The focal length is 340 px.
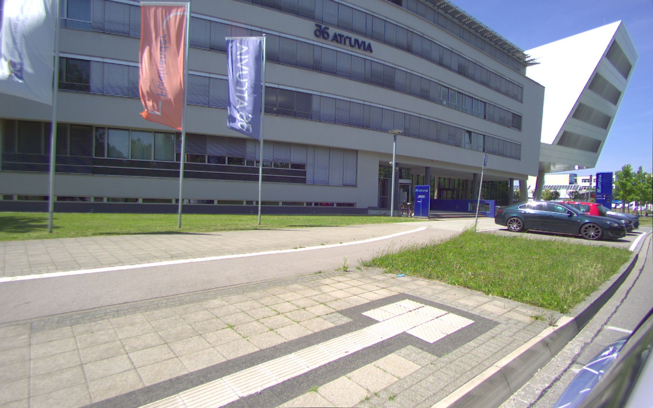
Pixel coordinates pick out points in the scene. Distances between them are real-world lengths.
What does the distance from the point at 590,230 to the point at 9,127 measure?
28.1 meters

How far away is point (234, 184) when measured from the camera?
2142cm

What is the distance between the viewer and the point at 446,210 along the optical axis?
90.5 feet

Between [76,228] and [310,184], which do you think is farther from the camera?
[310,184]

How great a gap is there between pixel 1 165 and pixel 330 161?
61.6ft

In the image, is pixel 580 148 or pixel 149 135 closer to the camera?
pixel 149 135

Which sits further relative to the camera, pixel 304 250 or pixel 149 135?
pixel 149 135

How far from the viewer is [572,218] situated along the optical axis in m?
13.8

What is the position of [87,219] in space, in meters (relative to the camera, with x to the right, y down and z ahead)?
(-8.81, 0.70, 12.70)

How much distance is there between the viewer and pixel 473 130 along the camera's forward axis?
3324 cm

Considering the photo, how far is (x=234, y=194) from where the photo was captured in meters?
21.4

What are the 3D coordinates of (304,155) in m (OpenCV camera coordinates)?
(-1.21, -2.97, 23.41)

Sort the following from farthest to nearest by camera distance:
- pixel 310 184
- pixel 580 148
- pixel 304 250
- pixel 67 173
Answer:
pixel 580 148, pixel 310 184, pixel 67 173, pixel 304 250

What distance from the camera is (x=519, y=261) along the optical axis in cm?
725

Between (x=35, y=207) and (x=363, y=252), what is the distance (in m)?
19.5

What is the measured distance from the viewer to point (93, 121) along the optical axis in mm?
18248

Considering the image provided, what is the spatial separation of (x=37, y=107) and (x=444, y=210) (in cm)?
2726

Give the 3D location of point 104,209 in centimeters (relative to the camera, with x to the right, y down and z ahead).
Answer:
(-1226, 53, 1901)

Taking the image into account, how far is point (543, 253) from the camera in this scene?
8.26 m

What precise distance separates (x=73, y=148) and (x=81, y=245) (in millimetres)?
15052

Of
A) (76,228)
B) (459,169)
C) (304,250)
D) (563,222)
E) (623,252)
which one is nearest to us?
(304,250)

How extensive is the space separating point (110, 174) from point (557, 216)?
22.6m

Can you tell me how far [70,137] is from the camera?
733 inches
